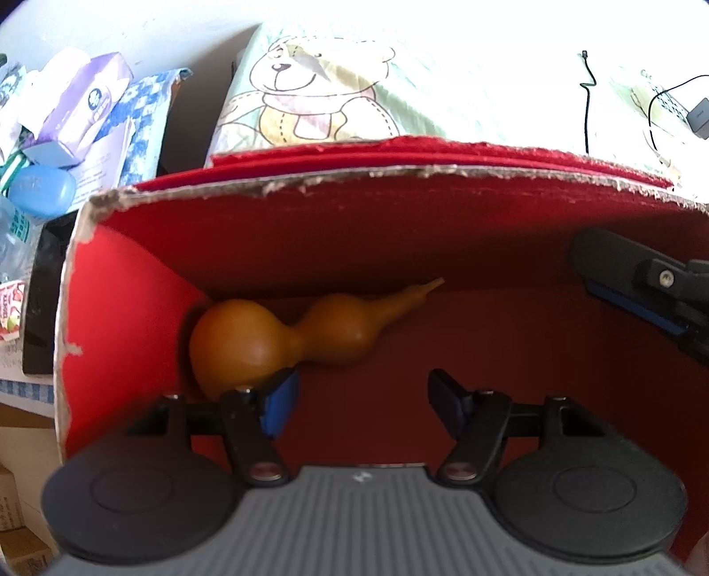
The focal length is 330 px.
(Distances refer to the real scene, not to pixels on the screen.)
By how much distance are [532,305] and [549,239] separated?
0.081 m

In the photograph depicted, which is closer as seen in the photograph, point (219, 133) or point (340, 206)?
point (340, 206)

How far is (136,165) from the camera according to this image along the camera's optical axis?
253 mm

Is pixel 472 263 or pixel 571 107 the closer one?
pixel 472 263

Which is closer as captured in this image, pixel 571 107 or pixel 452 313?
pixel 452 313

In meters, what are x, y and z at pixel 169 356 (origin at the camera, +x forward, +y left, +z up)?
(0.135, 0.094, -0.029)

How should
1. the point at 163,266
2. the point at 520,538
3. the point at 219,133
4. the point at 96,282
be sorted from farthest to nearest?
the point at 219,133
the point at 163,266
the point at 96,282
the point at 520,538

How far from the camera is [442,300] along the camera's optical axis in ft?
0.666

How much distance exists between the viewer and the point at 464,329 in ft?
0.651

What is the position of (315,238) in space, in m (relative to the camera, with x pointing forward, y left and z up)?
(0.125, 0.019, 0.022)

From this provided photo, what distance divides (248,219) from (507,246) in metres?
0.111

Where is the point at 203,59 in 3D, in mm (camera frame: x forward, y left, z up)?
(360, 247, 357)

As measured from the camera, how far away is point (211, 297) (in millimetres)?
181

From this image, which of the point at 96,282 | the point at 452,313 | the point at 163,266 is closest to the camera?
the point at 96,282

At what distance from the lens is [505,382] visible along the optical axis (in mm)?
190

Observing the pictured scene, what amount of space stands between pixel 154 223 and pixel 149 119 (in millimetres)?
296

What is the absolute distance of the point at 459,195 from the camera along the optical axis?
3.93 inches

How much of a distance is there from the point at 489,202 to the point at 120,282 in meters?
0.138

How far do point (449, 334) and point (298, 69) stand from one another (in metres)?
0.295

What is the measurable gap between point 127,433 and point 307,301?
0.444 feet

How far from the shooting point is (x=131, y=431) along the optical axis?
65mm

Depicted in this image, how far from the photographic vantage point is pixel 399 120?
0.841 ft

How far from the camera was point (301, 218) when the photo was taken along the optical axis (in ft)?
0.355
